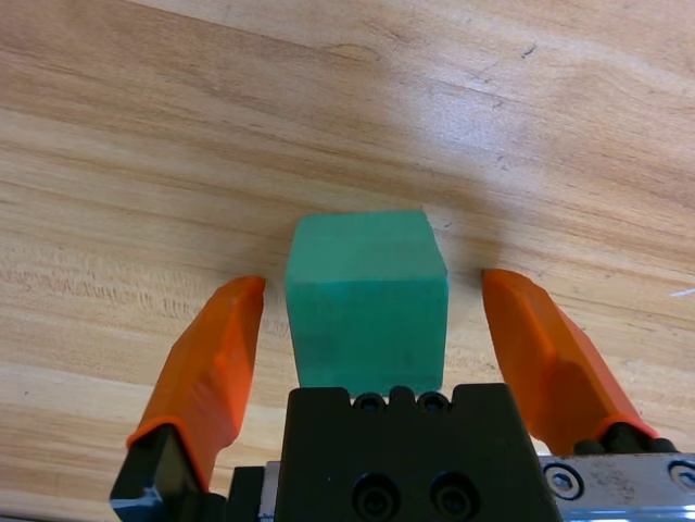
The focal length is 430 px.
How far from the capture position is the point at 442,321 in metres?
0.107

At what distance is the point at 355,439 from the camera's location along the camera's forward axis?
71 millimetres

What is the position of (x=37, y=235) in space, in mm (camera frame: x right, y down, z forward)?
(-104, -10, 142)

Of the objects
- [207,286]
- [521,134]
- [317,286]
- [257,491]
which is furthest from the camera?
[207,286]

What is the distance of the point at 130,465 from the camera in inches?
2.96

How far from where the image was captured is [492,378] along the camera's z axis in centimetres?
17.3

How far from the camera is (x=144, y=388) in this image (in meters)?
0.178

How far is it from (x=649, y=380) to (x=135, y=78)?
21.5cm

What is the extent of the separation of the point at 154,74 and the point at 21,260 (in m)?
0.085

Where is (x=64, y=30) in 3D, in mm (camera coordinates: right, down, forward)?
(-75, -62, 112)

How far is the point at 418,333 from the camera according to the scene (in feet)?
0.357

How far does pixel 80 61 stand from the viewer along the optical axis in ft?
0.380

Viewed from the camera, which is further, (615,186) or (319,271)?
(615,186)

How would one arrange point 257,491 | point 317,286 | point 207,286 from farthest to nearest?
1. point 207,286
2. point 317,286
3. point 257,491

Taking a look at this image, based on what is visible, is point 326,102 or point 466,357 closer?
point 326,102

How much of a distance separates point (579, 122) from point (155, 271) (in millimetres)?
143

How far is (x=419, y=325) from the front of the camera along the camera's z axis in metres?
0.108

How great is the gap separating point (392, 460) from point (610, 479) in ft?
0.116

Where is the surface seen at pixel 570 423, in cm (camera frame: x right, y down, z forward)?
(5.0, 3.5, 9.4)

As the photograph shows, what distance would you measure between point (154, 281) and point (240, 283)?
1.49 inches

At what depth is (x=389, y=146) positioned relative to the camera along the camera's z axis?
0.415 ft

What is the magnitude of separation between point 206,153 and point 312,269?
0.052 metres

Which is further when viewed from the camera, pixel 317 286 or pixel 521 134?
pixel 521 134
